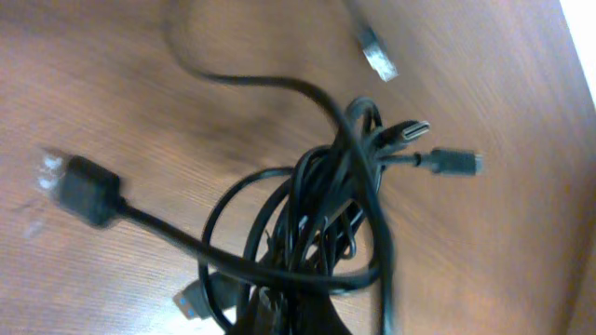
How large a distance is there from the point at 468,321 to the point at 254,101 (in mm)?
415

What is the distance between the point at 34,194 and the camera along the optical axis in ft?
0.44

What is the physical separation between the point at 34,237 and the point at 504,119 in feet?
1.52

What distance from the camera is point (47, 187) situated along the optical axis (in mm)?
136

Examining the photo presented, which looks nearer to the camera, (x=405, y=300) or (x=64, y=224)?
(x=64, y=224)

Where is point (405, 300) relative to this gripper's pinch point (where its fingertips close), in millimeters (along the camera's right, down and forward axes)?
(111, 102, 214)

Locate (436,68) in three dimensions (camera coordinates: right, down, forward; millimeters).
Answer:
(132, -96, 288)

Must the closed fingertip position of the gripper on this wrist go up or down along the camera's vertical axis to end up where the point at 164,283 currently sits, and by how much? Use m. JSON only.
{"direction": "down", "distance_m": 0.032}

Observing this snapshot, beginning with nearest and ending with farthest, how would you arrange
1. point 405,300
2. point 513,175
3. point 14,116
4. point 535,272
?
point 14,116
point 405,300
point 513,175
point 535,272

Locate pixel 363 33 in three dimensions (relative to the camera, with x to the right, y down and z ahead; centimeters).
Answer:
(5.0, -10.3, 23.0)

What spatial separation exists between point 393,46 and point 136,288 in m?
0.25

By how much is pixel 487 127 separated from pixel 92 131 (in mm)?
392

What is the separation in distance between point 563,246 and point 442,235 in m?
0.47

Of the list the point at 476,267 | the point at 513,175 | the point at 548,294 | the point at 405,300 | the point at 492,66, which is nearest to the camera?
the point at 405,300

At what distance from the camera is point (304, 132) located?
21.1cm

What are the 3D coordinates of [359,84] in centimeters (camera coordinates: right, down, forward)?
(4.8, -6.5, 23.4)

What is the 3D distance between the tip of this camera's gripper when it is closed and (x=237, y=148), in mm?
107

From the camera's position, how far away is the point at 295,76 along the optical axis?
7.93 inches

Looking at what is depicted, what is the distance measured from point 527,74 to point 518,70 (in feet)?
0.10

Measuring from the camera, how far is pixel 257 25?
18.2 cm

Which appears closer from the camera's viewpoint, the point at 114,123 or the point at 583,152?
the point at 114,123

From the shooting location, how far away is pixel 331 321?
0.06m

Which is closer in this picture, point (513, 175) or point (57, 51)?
point (57, 51)

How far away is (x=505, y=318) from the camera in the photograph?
475mm

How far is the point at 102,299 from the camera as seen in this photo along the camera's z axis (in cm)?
15.4

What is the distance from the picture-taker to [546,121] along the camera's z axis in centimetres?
46.4

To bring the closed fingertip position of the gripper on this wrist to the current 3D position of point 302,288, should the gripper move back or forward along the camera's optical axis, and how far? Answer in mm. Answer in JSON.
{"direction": "back", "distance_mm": 23}
